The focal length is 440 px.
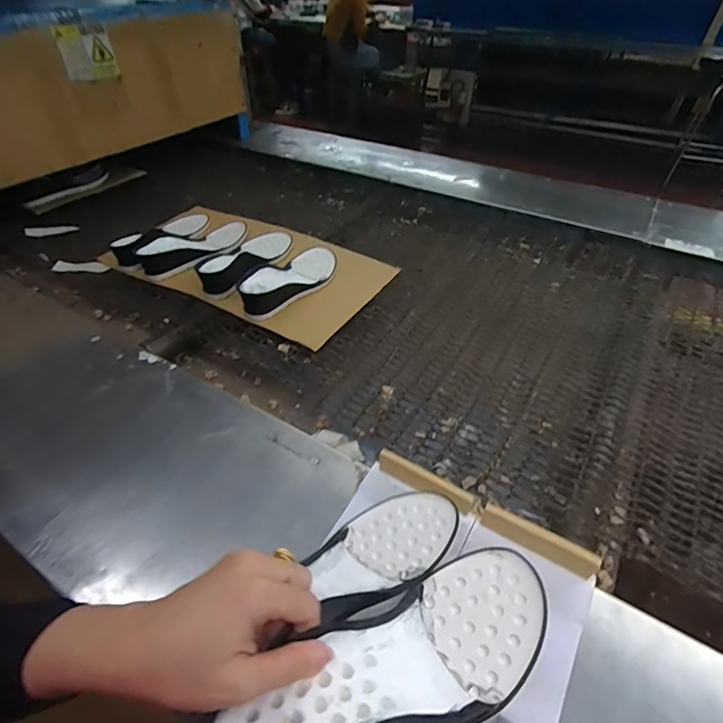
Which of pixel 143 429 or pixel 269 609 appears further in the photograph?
pixel 143 429

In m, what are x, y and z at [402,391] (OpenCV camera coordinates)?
(0.059, 0.044, 0.628)

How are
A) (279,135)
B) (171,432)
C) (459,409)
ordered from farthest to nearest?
(279,135)
(459,409)
(171,432)

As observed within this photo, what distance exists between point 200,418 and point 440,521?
0.332 m

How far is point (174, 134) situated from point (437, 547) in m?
1.238

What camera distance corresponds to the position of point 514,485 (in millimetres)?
504

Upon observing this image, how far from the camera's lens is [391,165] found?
1.243 m

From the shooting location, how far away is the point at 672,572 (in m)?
0.430

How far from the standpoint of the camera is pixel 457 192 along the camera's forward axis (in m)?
1.077

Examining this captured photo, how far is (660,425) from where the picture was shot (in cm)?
57.9

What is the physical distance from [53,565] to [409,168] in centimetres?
116.4

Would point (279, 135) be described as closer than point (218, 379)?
No

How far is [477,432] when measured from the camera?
573 mm

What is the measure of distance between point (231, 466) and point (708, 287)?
2.940 ft

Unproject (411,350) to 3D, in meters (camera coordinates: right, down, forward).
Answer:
(0.081, -0.017, 0.707)

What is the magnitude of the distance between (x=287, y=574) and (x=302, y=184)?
3.697ft

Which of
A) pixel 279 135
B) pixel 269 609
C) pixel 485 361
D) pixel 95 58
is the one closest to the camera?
pixel 269 609

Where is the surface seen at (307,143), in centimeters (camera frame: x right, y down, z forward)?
(-16.8, -68.1, 136.3)

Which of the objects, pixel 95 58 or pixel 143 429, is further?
pixel 95 58

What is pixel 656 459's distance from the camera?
0.538 meters

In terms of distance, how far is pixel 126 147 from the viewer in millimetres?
1064

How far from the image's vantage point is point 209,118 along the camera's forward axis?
4.059ft

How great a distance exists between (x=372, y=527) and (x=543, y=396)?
34.8 centimetres
